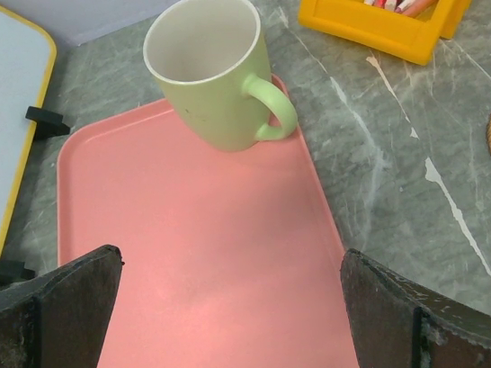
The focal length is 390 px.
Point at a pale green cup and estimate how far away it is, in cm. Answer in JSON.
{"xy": [204, 51], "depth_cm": 29.9}
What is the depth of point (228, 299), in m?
0.285
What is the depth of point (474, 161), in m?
0.287
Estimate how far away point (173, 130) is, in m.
0.357
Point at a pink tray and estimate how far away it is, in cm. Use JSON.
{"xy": [227, 348], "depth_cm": 27.2}
